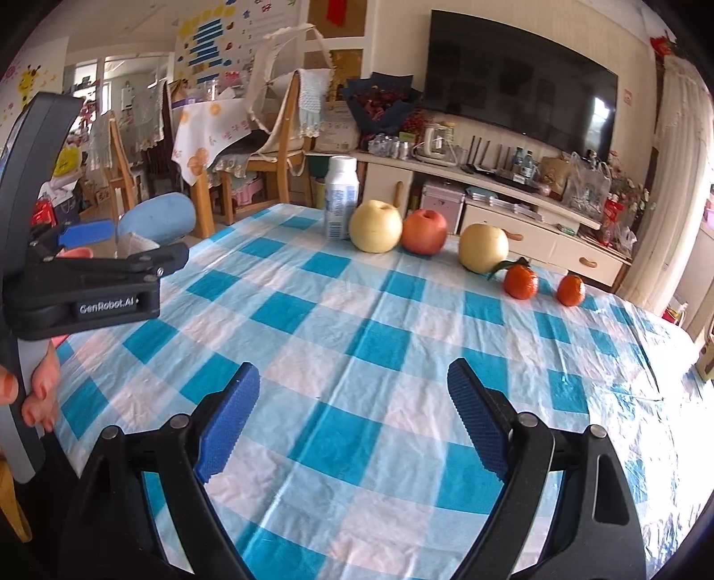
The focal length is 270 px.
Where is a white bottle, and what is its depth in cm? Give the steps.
Position in the image: (340, 182)
Opposite edges: (325, 197), (357, 197)
Size in the image = 357 - 325 = 32 px
True size ≈ 5.0 cm
Depth = focal length × true size / size in the image = 270 × 5.0 / 32 = 42.2 cm
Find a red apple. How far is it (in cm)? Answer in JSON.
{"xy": [425, 232], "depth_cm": 40.0}
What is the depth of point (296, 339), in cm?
26.4
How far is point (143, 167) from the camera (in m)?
1.237
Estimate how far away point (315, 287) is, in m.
0.338
